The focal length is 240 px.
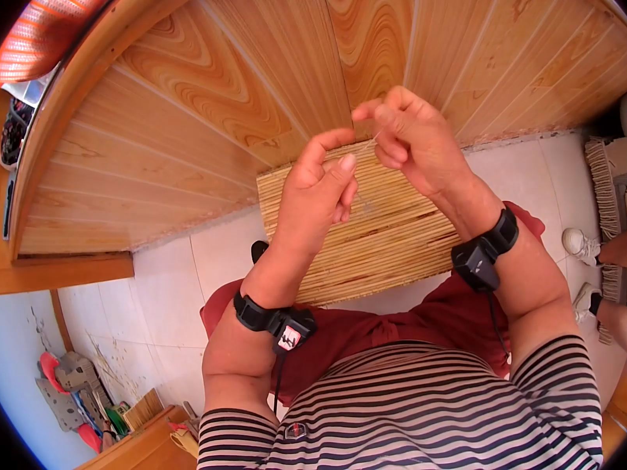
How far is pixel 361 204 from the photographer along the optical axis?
496 millimetres

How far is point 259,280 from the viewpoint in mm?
248

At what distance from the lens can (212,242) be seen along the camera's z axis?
89.5cm

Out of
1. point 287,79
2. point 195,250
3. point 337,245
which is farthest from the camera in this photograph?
point 195,250

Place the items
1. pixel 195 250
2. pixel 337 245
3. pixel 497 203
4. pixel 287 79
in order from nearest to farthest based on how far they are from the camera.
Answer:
pixel 497 203
pixel 287 79
pixel 337 245
pixel 195 250

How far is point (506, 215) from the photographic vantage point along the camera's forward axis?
19.1 centimetres

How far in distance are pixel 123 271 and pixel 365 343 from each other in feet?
4.337

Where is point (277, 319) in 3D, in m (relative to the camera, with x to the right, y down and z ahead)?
(-0.043, 0.098, 0.266)

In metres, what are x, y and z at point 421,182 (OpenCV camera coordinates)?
(0.109, -0.053, 0.224)

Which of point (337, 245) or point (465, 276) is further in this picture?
point (337, 245)

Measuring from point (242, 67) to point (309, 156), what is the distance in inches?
5.06

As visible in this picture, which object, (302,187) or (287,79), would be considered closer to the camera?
(302,187)

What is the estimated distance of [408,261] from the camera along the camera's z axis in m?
0.466

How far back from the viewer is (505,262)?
19.9 cm

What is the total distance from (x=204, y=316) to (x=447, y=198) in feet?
1.323

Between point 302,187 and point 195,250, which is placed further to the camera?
point 195,250

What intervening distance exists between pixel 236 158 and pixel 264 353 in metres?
0.380

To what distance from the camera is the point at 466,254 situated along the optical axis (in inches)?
7.68

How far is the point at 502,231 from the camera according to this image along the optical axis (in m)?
0.190

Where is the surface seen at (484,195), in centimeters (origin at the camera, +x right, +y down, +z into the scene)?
(16.8, -3.7, 19.1)

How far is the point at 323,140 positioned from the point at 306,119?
165mm

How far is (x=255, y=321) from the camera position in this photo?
0.846 feet

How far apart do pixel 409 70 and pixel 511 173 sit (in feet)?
2.228
